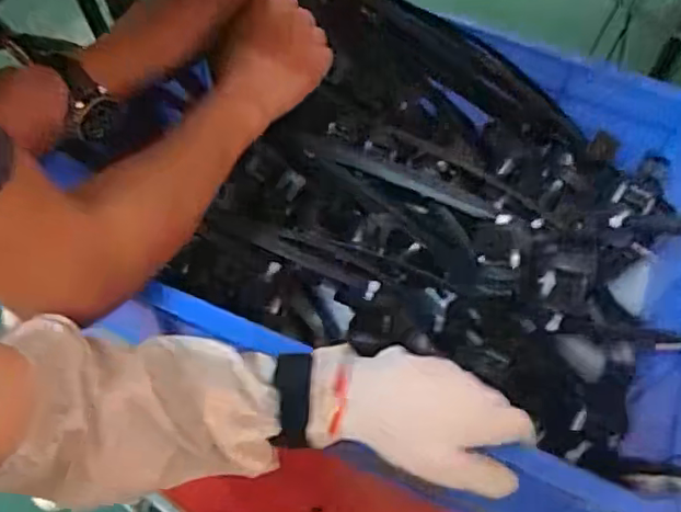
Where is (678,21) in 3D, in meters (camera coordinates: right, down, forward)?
(0.634, -0.439, 1.249)

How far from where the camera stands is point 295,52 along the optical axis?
1.931 feet

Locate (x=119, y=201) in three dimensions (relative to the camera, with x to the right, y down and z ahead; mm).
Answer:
(-155, -38, 453)

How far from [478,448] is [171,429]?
0.658 ft

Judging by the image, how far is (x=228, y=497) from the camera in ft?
1.95

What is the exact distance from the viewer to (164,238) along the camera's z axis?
1.576 feet

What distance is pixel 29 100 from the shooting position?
1.741 feet

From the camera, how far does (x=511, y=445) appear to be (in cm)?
43.4

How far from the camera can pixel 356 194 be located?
66.4 centimetres

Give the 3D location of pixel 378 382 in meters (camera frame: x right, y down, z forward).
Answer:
(0.023, 0.079, 0.402)

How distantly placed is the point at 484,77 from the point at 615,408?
362 millimetres

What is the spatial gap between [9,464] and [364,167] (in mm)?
406

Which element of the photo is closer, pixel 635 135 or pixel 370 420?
pixel 370 420

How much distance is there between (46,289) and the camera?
1.390 ft

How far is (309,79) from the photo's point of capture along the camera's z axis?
0.59m

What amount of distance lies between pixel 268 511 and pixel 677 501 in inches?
13.46

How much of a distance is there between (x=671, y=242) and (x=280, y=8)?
18.32 inches

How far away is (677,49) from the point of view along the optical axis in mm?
1301

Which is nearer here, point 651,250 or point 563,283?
point 563,283

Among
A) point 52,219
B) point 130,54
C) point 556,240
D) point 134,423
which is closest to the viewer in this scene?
point 134,423

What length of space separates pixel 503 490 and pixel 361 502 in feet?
0.69

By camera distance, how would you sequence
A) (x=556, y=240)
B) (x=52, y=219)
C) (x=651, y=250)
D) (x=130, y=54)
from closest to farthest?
(x=52, y=219) → (x=130, y=54) → (x=556, y=240) → (x=651, y=250)

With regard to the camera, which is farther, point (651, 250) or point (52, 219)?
point (651, 250)
